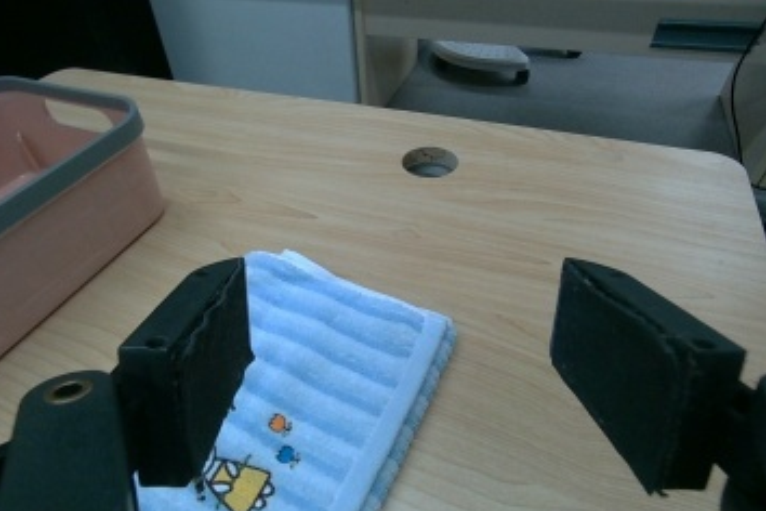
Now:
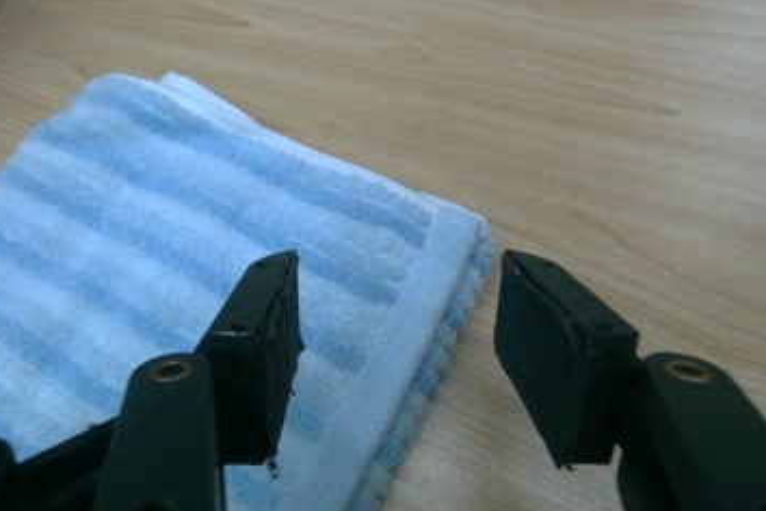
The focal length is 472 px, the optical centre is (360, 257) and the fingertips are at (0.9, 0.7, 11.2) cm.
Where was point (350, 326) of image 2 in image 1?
[390, 369]
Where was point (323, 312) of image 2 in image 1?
[376, 364]
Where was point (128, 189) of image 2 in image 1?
[274, 309]
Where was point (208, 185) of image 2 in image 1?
[315, 305]
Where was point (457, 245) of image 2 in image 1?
[438, 330]
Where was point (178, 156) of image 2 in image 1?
[298, 292]
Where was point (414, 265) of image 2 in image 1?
[417, 339]
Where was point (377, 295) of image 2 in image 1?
[401, 354]
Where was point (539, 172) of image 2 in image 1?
[479, 295]
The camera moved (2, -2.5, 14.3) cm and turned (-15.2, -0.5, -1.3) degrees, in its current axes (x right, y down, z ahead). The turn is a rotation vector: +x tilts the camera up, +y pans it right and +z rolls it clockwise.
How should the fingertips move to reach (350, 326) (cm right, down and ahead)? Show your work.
Match in image 1: (390, 369)
Lens distortion: small
Without the rotation = (390, 369) rotated by (15.2, 0.5, 1.3) degrees = (392, 242)
Parallax in y = 242 - 326 = -84 px
Pixels from centre = 242 - 257 = -15 px
Depth = (focal length · move down - pixels from centre · move ahead) / parallax = (472 · (-2.5) - (-15) · 14.3) / (-84) = (-1180 - (-214.5)) / (-84) = -965.5 / (-84) = 11.5 cm
Right of the camera = (x - centre x) · depth / focal length = (350 - 360) · 11.5 / 472 = -0.2 cm
Down from the camera = (y - centre y) · depth / focal length = (326 - 257) · 11.5 / 472 = 1.7 cm
Offset = (right, down, depth) - fingertips = (-0.2, 1.7, 11.5) - (0.9, 0.7, 11.2) = (-1.1, 1.0, 0.3) cm
Would closing now pinch that exact spot? maybe
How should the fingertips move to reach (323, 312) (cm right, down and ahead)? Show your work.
Match in image 1: (376, 364)
Lens distortion: small
Without the rotation = (376, 364) rotated by (15.2, 0.5, 1.3) degrees = (379, 237)
Parallax in y = 237 - 312 = -75 px
Pixels from centre = 237 - 257 = -20 px
Depth = (focal length · move down - pixels from centre · move ahead) / parallax = (472 · (-2.5) - (-20) · 14.3) / (-75) = (-1180 - (-286)) / (-75) = -894 / (-75) = 11.9 cm
Right of the camera = (x - centre x) · depth / focal length = (323 - 360) · 11.9 / 472 = -0.9 cm
Down from the camera = (y - centre y) · depth / focal length = (312 - 257) · 11.9 / 472 = 1.4 cm
Offset = (right, down, depth) - fingertips = (-0.9, 1.4, 11.9) - (0.9, 0.7, 11.2) = (-1.8, 0.7, 0.7) cm
Would closing now pinch that exact spot? yes
